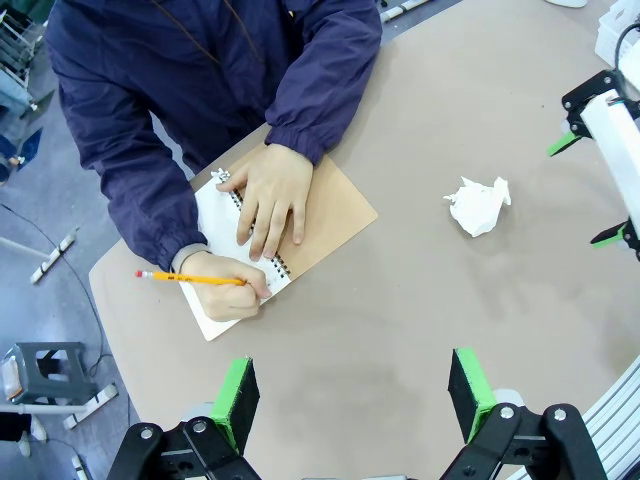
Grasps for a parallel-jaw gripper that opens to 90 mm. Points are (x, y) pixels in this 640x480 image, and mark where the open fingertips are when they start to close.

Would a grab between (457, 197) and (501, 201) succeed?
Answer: No

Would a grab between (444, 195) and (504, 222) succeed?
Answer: Yes

